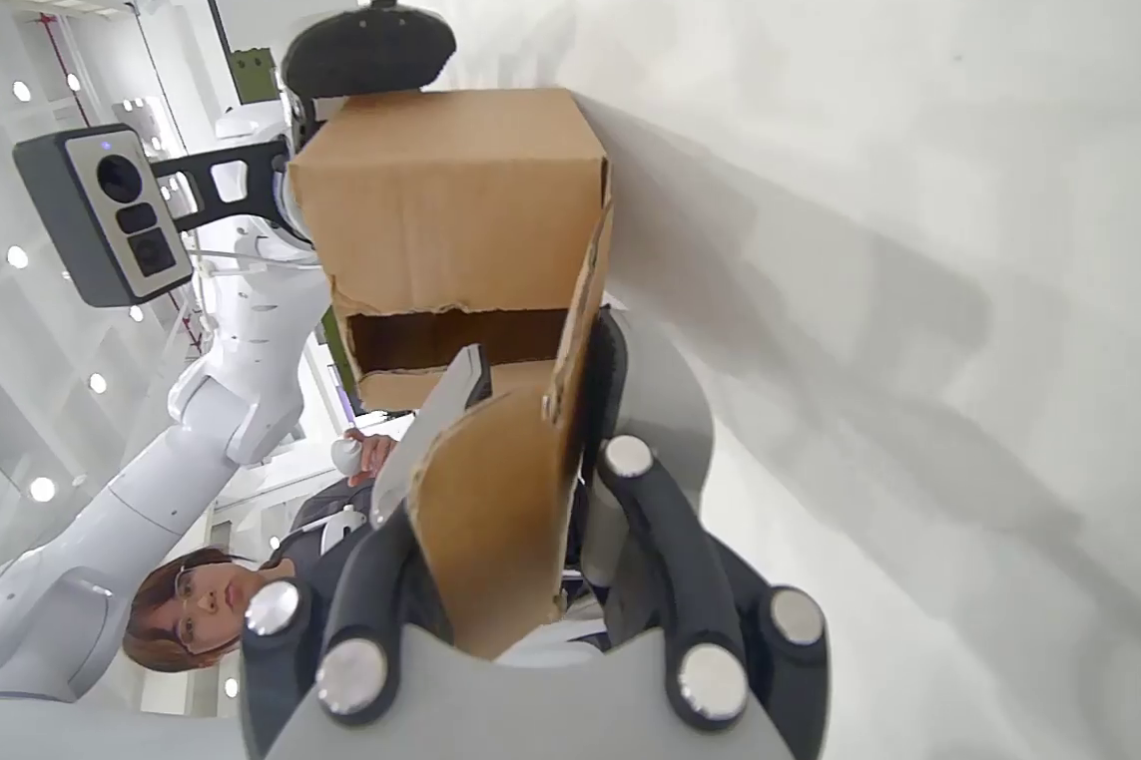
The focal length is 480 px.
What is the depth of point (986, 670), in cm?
9.0
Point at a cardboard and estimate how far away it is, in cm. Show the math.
Position in the image: (453, 213)
Endpoints: (323, 262), (600, 216)
Apparent span = sqrt((600 - 323)^2 + (262 - 216)^2) = 281 px
Real span ≈ 7.8 cm
Depth = focal length * real span / apparent span = 480 * 7.8 / 281 = 13.3 cm
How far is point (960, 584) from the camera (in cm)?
9.2
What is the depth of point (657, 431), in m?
0.090
